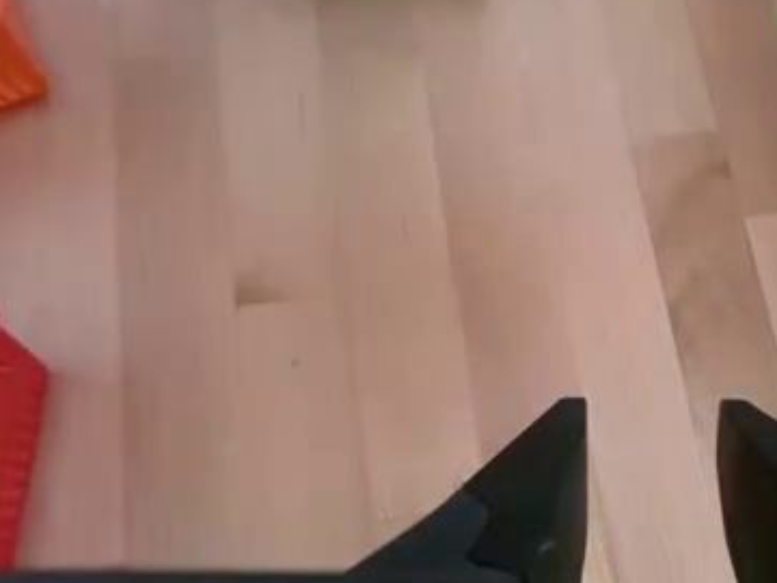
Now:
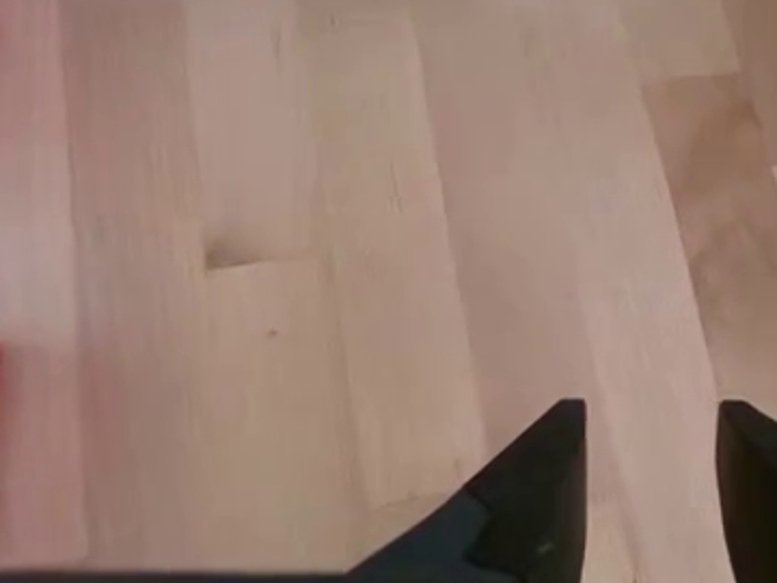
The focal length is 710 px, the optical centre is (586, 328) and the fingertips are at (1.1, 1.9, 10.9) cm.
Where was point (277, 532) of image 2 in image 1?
[292, 539]
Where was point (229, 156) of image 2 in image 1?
[258, 205]
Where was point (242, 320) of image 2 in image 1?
[267, 351]
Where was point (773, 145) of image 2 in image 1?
[746, 199]
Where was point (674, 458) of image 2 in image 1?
[651, 479]
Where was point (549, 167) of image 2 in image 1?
[544, 215]
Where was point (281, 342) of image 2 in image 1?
[301, 371]
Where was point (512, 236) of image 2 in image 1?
[509, 276]
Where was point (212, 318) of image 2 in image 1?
[240, 349]
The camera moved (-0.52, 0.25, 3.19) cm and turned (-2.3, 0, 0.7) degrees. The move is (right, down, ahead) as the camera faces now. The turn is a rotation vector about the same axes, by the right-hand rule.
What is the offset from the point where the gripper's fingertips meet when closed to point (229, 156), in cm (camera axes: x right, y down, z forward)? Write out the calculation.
Same point in image 1: (258, 205)
Lens distortion: small
Corrected for the turn = (258, 205) rotated by (2.3, 0, -0.7) degrees = (254, 179)
Disparity in x = 254 - 229 = 25 px
Pixels from centre = 254 - 586 = -332 px
Depth = (focal length * move right - pixels from centre * move ahead) / disparity = (710 * (-0.52) - (-332) * 3.19) / 25 = (-369.2 - (-1059.08)) / 25 = 689.88 / 25 = 27.6 cm
Right of the camera: about -14.0 cm
Down from the camera: about -6.8 cm
From the fingertips = (right, down, depth) - fingertips = (-14.0, -6.8, 27.6) - (1.1, 1.9, 10.9) = (-15.1, -8.7, 16.7) cm
Between the fingers? no
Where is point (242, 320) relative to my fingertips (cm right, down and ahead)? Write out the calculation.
Same point in image 1: (267, 351)
Lens distortion: small
Corrected for the turn = (267, 351) rotated by (2.3, 0, -0.7) degrees = (267, 326)
Disparity in x = 267 - 242 = 25 px
Pixels from centre = 267 - 586 = -319 px
Depth = (focal length * move right - pixels from centre * move ahead) / disparity = (710 * (-0.52) - (-319) * 3.19) / 25 = (-369.2 - (-1017.61)) / 25 = 648.41 / 25 = 25.9 cm
Right of the camera = (x - centre x) * depth / focal length = (242 - 586) * 25.9 / 710 = -12.5 cm
Down from the camera = (y - centre y) * depth / focal length = (320 - 328) * 25.9 / 710 = -0.3 cm
From the fingertips = (right, down, depth) - fingertips = (-12.5, -0.3, 25.9) - (1.1, 1.9, 10.9) = (-13.6, -2.2, 15.0) cm
Between the fingers? no
